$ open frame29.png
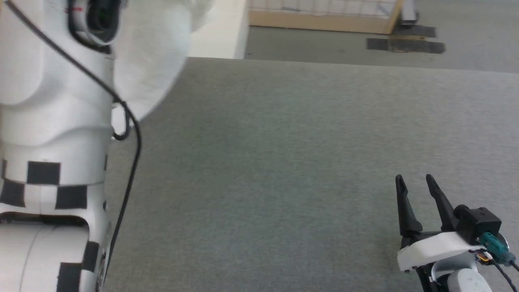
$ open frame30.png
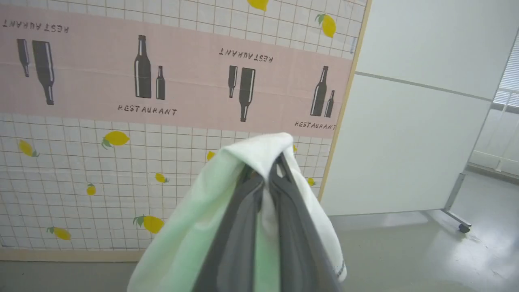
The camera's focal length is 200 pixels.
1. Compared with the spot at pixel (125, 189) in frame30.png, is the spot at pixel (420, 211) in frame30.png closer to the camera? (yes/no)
no
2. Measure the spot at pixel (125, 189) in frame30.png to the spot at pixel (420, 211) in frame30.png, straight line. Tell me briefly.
About 71 inches.
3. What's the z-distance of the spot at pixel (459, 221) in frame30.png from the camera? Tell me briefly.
52 inches or so.
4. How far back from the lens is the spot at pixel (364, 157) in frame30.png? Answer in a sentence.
The depth is 44 inches.
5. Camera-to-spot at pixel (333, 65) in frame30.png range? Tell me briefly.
Depth: 28 inches.
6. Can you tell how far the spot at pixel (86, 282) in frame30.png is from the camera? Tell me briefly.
Maybe 29 inches.
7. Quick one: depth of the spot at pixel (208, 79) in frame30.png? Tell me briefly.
Somewhere near 26 inches.
